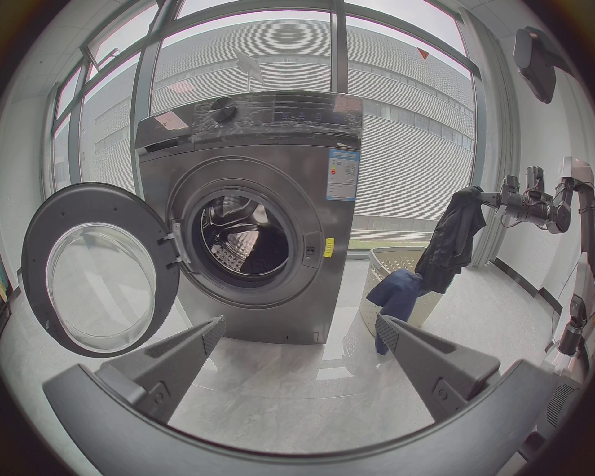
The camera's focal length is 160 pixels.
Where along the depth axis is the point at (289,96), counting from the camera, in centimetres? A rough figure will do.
26
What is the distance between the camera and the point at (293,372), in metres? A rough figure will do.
0.49
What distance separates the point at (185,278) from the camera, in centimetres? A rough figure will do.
46
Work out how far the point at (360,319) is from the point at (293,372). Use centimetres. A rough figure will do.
42
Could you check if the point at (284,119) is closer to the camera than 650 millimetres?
Yep
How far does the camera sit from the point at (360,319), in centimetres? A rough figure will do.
72
